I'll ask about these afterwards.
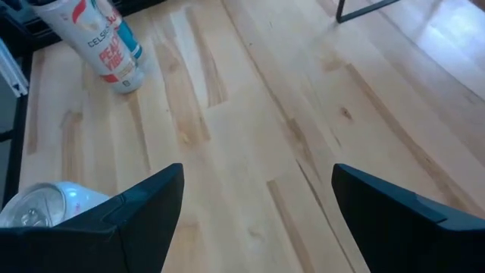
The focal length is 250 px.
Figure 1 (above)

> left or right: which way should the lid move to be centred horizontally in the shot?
right
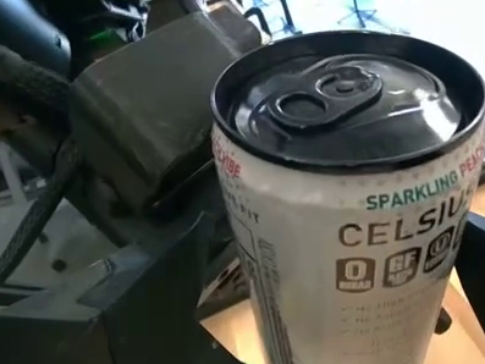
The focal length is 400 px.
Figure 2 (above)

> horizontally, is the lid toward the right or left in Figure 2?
right
